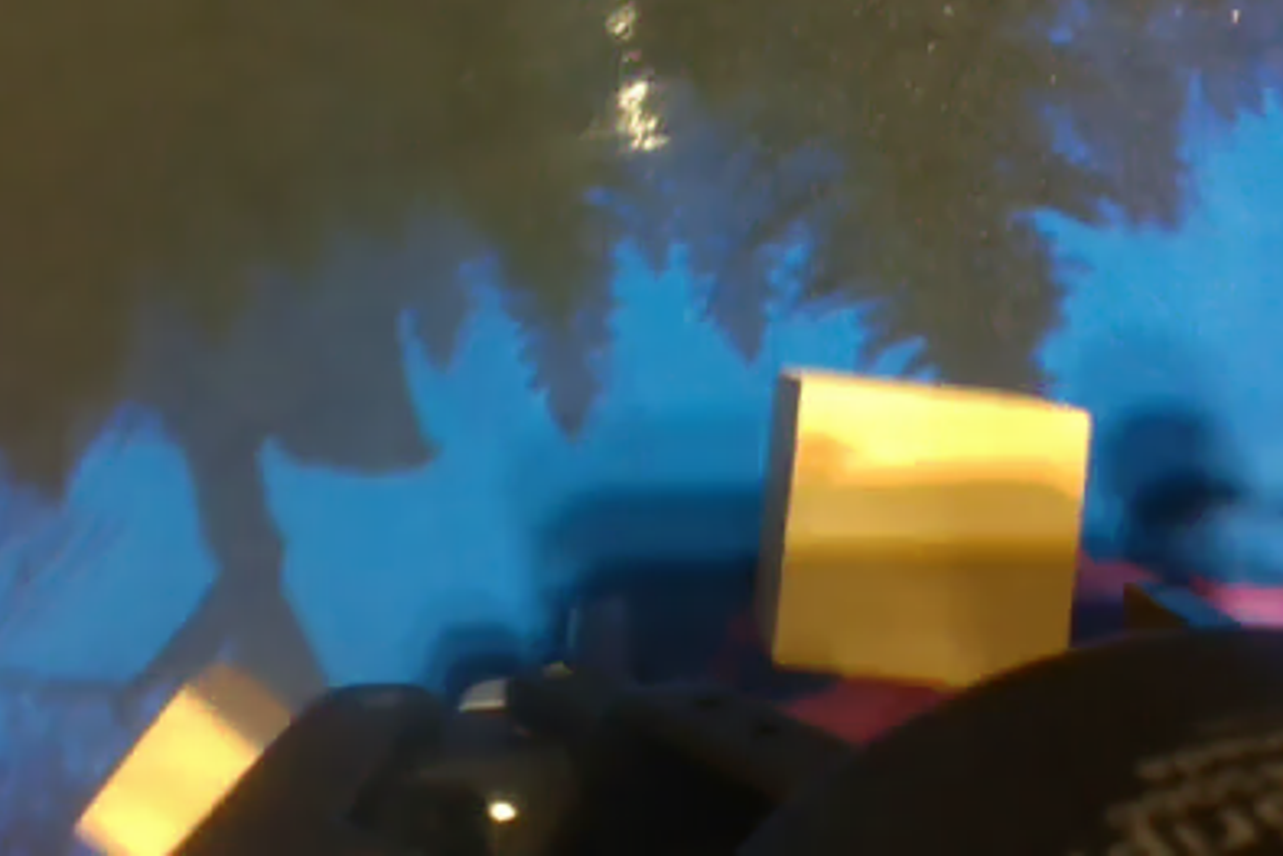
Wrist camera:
width of the cube located at column 923, row 476 (centimeters) = 5
